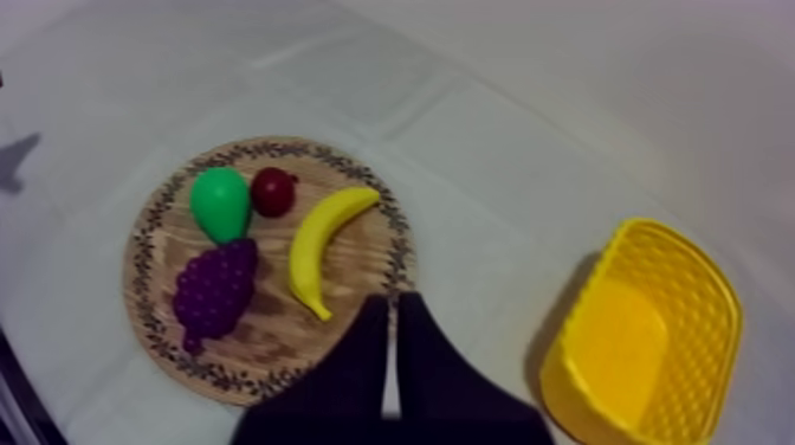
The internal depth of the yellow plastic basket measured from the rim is 4 inches.
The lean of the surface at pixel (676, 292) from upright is 9 degrees.
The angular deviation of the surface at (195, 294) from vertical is 86 degrees.
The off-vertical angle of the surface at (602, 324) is 89 degrees.
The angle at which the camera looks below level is 57 degrees.
